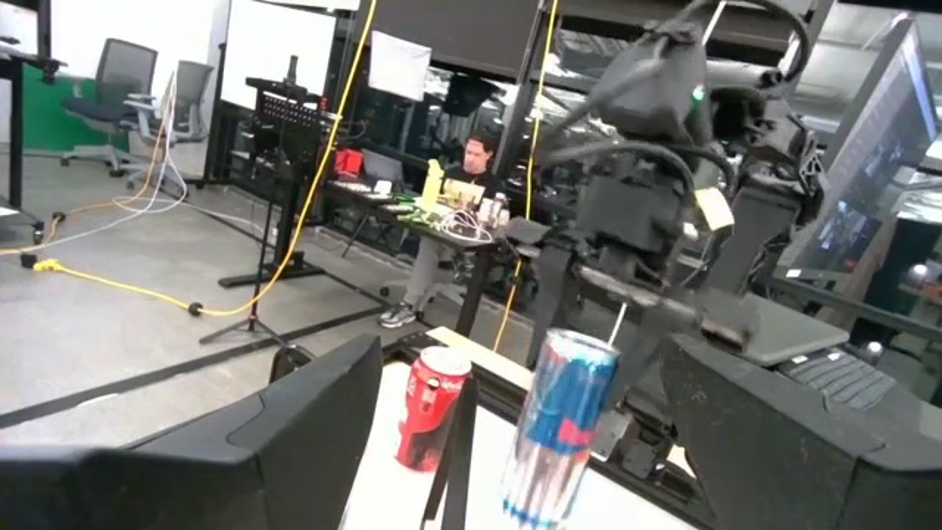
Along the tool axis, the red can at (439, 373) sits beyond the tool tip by 31.1cm.
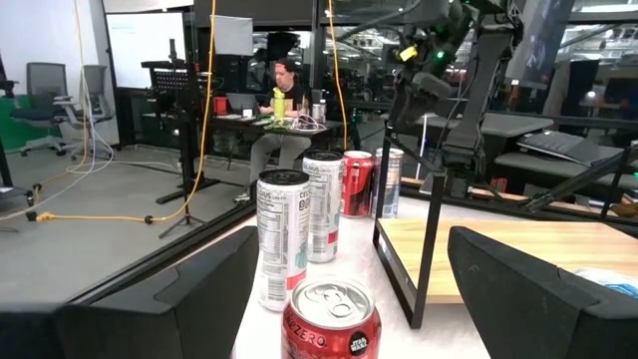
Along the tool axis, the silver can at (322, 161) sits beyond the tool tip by 32.3cm.
